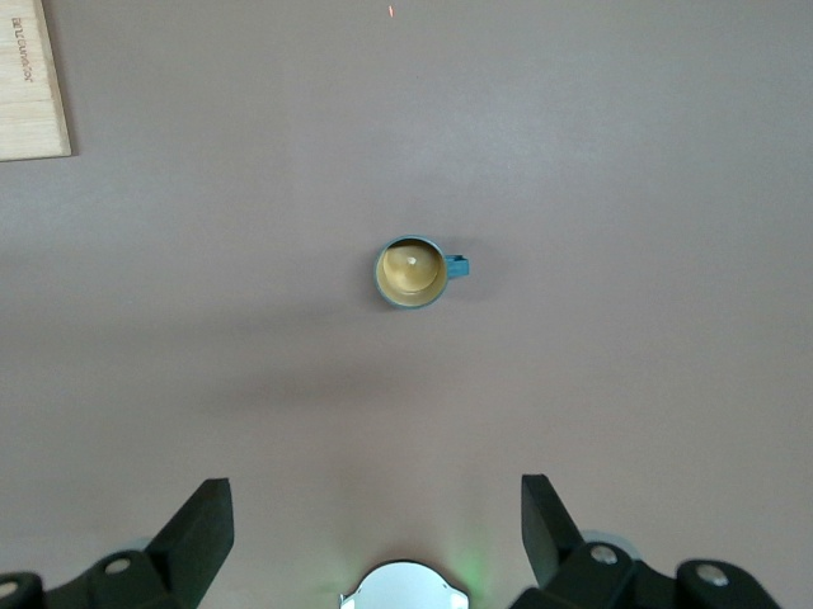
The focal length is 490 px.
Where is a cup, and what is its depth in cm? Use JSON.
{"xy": [413, 269], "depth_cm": 61.6}
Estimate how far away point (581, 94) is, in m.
0.589
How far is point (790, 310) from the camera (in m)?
0.631
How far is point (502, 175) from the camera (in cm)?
60.9
